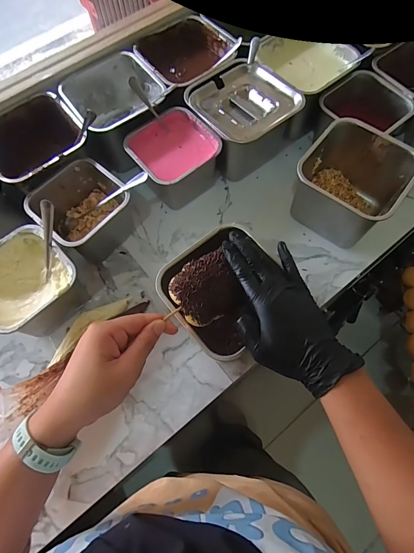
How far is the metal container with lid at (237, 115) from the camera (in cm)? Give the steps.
Edges: (222, 143), (304, 97)
Real span ≈ 15.3 cm
Apparent span = sqrt((304 - 222)^2 + (143 - 97)^2) = 94 px
Focal length ≈ 330 px
Distance = focal length * real span / apparent span = 330 * 15.3 / 94 = 53.7 cm
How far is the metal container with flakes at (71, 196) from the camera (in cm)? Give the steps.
Edges: (53, 176), (122, 244)
Real span ≈ 14.5 cm
Apparent span = sqrt((122 - 53)^2 + (244 - 176)^2) = 97 px
Distance = focal length * real span / apparent span = 330 * 14.5 / 97 = 49.3 cm
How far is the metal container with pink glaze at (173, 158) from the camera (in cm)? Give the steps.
Edges: (153, 120), (201, 194)
Real span ≈ 14.0 cm
Apparent span = sqrt((201 - 153)^2 + (194 - 120)^2) = 88 px
Distance = focal length * real span / apparent span = 330 * 14.0 / 88 = 52.5 cm
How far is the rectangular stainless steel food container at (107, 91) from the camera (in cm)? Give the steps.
Edges: (73, 113), (151, 70)
Real span ≈ 14.8 cm
Apparent span = sqrt((151 - 73)^2 + (113 - 70)^2) = 89 px
Distance = focal length * real span / apparent span = 330 * 14.8 / 89 = 54.9 cm
